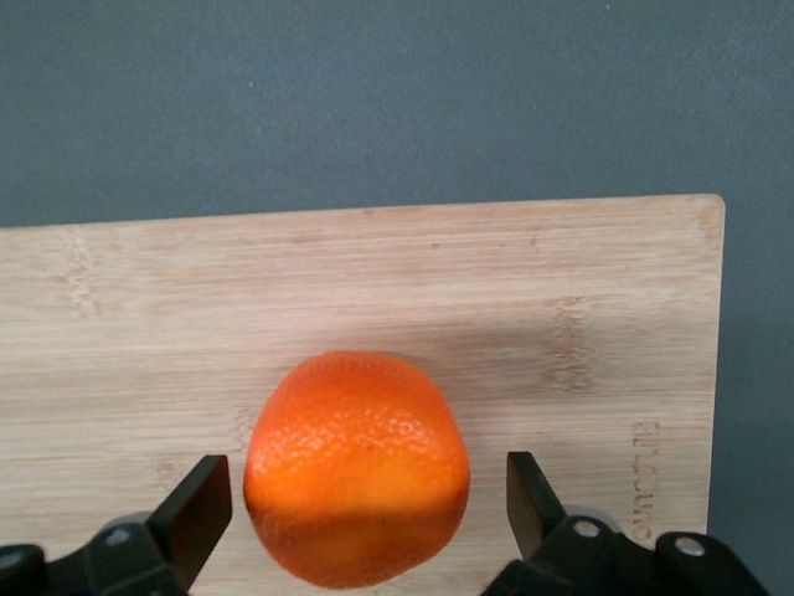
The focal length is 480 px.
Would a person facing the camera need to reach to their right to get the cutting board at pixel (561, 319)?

no

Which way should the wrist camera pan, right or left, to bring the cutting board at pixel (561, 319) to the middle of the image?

right

